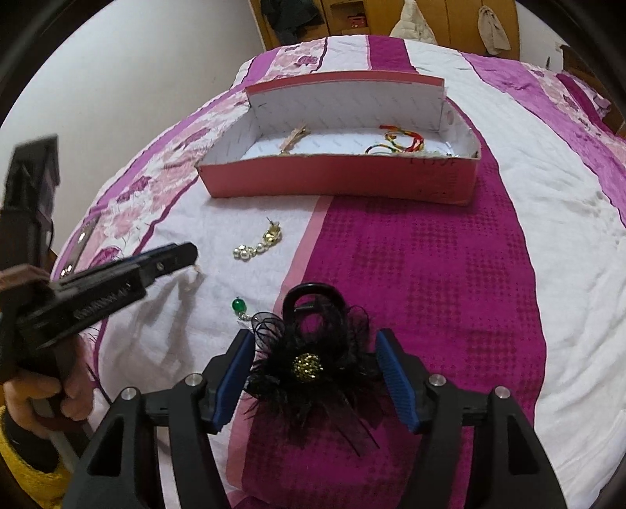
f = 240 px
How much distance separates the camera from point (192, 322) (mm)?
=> Roughly 165 mm from the viewpoint.
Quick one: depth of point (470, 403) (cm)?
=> 6.1 cm or so.
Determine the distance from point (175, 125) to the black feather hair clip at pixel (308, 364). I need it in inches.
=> They're about 33.6 in apart.
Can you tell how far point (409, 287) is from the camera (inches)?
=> It's roughly 5.7 in from the lens.
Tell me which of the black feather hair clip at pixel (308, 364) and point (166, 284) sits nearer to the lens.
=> the black feather hair clip at pixel (308, 364)
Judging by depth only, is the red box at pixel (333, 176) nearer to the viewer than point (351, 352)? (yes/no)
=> no
